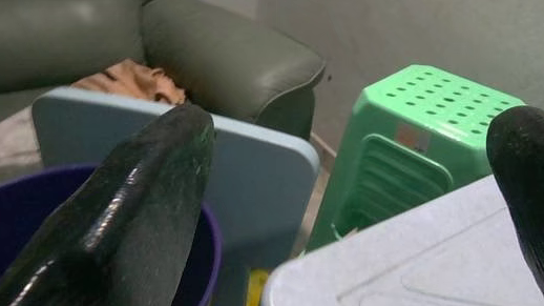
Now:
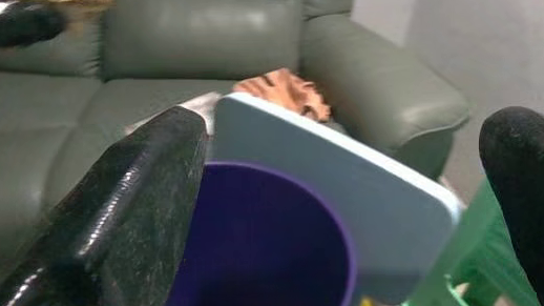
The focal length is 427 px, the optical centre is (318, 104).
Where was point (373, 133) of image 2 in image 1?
[232, 105]
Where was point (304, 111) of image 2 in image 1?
[155, 100]
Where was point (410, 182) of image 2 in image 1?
[266, 141]
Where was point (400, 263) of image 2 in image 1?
[275, 223]
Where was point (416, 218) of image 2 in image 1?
[279, 174]
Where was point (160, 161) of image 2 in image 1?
on the gripper
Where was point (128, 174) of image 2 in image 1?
on the gripper
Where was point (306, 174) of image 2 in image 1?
hidden
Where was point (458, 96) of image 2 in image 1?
[309, 53]
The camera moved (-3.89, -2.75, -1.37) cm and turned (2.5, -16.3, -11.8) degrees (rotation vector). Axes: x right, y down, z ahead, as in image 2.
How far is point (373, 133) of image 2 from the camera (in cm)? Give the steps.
In image 1: (232, 105)
Lens distortion: small
Without the rotation = (232, 105) rotated by (-2.5, 16.3, 11.8) degrees = (354, 119)
Parallax in x = 354 - 373 = -19 px
Pixels from centre = 354 - 318 = 36 px
Depth = (focal length × move right - pixels from centre × move ahead) / parallax = (427 × (-3.89) - 36 × (-1.37)) / (-19) = (-1661.03 - (-49.32)) / (-19) = -1611.71 / (-19) = 84.8 cm
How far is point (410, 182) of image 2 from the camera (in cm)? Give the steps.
In image 1: (266, 141)
Lens distortion: small
Without the rotation = (266, 141) rotated by (-2.5, 16.3, 11.8) degrees = (379, 161)
Parallax in x = 379 - 410 = -31 px
Pixels from centre = 379 - 318 = 61 px
Depth = (focal length × move right - pixels from centre × move ahead) / parallax = (427 × (-3.89) - 61 × (-1.37)) / (-31) = (-1661.03 - (-83.57)) / (-31) = -1577.46 / (-31) = 50.9 cm
